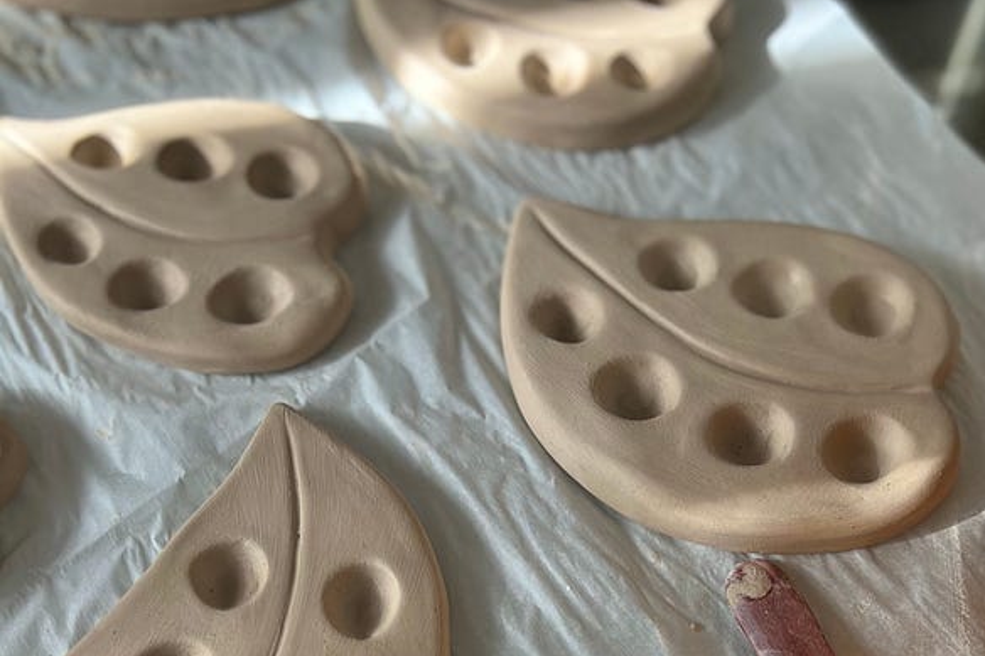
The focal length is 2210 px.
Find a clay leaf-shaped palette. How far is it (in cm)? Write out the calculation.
Position in the image: (731, 375)
Edge pixels: (505, 301), (953, 449)
Size in the image = √((953 - 505)² + (449 - 301)²) = 472 px
Physical size ≈ 11.2 cm
Depth = focal length × physical size / size in the image = 2210 × 11.2 / 472 = 52.4 cm
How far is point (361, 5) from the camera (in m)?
0.592
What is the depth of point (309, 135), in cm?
55.8
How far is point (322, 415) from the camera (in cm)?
51.8
